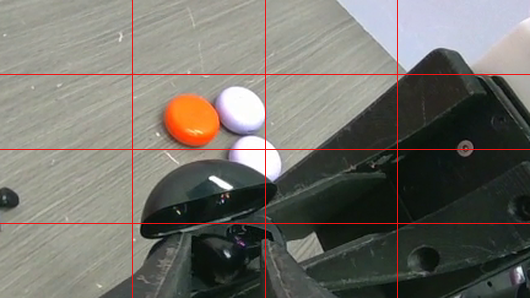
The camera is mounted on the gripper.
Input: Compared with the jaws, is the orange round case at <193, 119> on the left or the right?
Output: left
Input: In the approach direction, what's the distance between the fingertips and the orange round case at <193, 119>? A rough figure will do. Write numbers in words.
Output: twenty-three centimetres
